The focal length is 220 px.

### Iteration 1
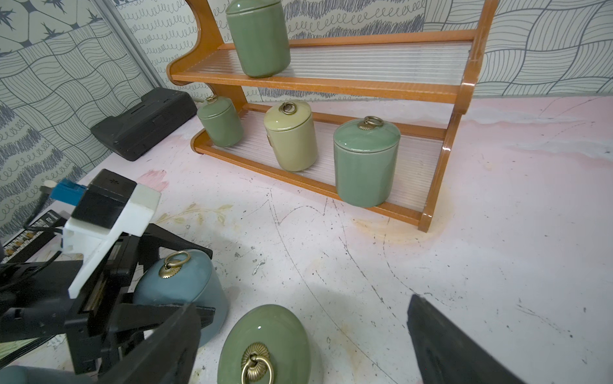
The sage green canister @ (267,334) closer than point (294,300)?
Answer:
Yes
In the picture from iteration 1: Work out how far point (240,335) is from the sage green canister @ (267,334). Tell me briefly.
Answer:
0.023 m

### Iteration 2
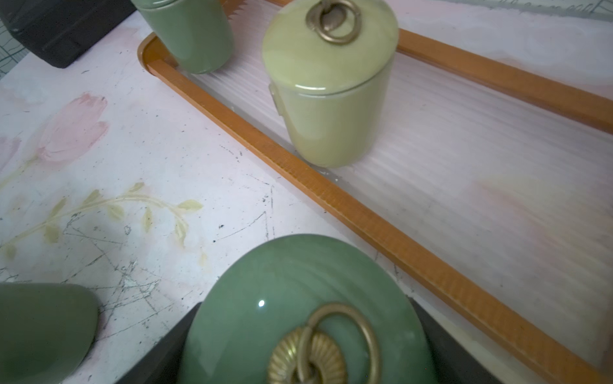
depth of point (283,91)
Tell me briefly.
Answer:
Its depth is about 0.126 m.
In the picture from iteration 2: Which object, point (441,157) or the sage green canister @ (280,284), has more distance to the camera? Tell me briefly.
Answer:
Point (441,157), I'd say.
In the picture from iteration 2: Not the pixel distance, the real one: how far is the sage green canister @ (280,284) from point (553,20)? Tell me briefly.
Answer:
Best guess: 0.360 m.
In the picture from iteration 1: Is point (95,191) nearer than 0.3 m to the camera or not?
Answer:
Yes
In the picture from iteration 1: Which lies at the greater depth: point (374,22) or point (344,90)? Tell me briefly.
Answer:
My answer is point (374,22).
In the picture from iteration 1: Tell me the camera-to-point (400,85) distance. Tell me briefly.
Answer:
Roughly 0.225 m.
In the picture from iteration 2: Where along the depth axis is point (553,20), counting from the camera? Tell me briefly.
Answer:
Its depth is about 0.226 m.
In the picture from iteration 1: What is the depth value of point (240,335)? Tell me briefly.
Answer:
Approximately 0.179 m.
